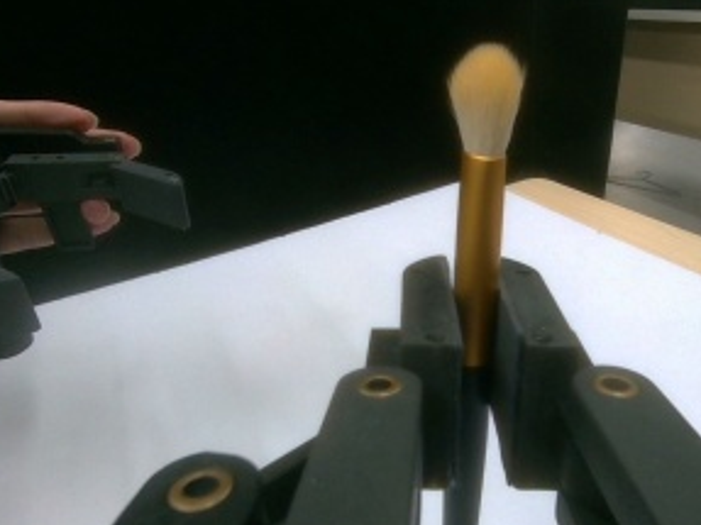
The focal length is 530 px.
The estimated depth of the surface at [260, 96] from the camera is 108.7 cm.
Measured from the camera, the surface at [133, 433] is 34.1 cm away.
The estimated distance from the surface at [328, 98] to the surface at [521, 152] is 65.3 cm.
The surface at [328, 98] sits 116.0 cm from the camera.
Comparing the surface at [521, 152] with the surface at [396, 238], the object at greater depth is the surface at [521, 152].
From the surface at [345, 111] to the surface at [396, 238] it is 74.5 cm.
